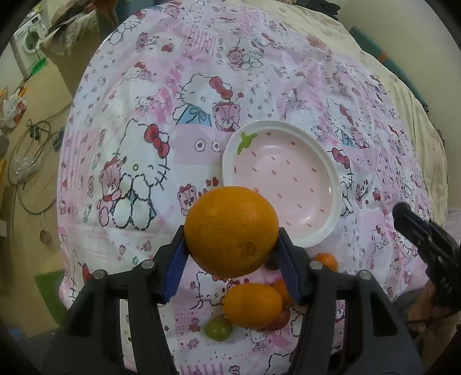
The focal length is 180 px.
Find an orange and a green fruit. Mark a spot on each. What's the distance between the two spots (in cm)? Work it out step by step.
Orange: at (231, 227), depth ~ 9.0 cm
Green fruit: at (218, 328), depth ~ 14.7 cm
Offset in the image plane ~ 13.6 cm
Depth offset = 14.7 - 9.0 = 5.7 cm
Total distance = sqrt(offset in the image plane**2 + depth offset**2) = sqrt(13.6**2 + 5.7**2) = 14.7 cm
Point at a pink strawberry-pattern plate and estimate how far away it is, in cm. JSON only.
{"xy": [271, 158], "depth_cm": 27.2}
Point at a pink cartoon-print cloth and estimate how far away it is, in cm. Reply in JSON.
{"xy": [183, 73], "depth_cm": 27.5}
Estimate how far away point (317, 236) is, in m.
0.213
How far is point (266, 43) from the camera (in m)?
0.390
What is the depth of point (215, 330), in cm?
14.5
